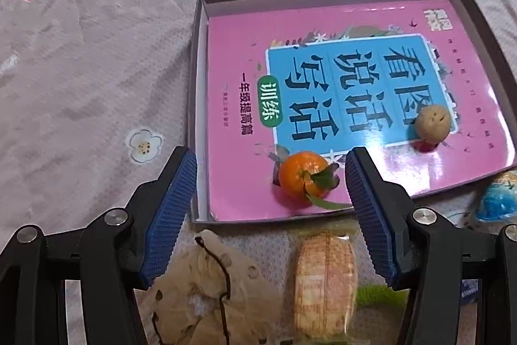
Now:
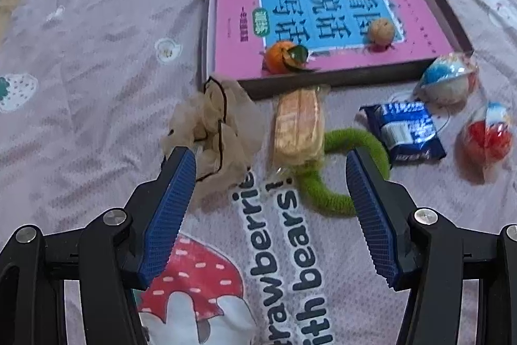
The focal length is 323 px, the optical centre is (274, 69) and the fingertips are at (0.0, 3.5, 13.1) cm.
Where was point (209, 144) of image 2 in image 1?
[210, 315]
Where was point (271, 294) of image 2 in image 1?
out of view
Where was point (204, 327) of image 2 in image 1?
out of view
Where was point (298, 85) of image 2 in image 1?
[324, 222]
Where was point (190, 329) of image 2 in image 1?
out of view
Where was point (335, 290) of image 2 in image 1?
out of view
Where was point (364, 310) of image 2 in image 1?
out of view
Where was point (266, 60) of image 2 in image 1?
[278, 173]
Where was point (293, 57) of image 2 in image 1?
[318, 184]
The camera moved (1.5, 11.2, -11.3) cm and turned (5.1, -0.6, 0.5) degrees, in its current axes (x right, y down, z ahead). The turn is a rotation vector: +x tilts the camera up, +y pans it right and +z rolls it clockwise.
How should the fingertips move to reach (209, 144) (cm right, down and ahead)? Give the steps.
In image 1: (210, 315)
Lens distortion: too large to triangulate
Estimated depth ≈ 27.8 cm
Right of the camera ≈ -5.7 cm
Down from the camera ≈ 6.6 cm
Offset = (right, down, depth) - fingertips = (-5.7, 6.6, 27.8) - (0.0, 3.5, 13.1) = (-5.7, 3.1, 14.7) cm
If I closed now, would that point be between the fingertips? no
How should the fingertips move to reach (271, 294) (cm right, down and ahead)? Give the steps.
In image 1: out of view, so can't triangulate
Estimated depth ≈ 19.5 cm
Right of the camera ≈ -0.2 cm
Down from the camera ≈ 16.4 cm
Offset = (right, down, depth) - fingertips = (-0.2, 16.4, 19.5) - (0.0, 3.5, 13.1) = (-0.2, 12.9, 6.4) cm
If I closed now, would that point be between the fingertips? no
